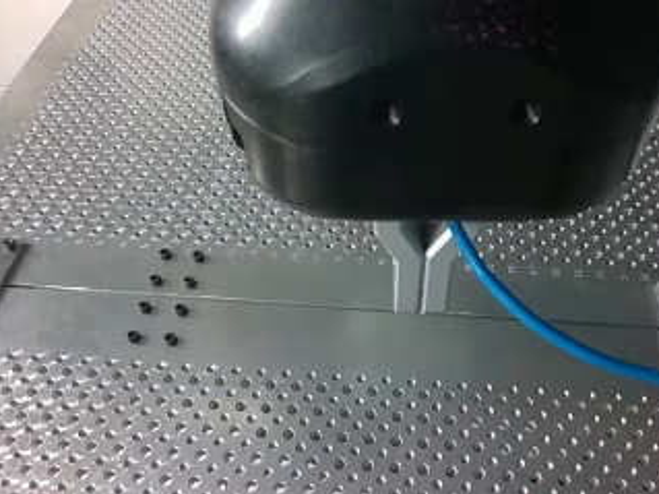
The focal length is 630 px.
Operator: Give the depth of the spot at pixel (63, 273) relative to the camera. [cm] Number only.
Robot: 57.6
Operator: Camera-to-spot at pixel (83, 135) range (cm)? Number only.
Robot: 70.9
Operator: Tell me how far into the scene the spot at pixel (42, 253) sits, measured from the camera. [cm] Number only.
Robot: 59.4
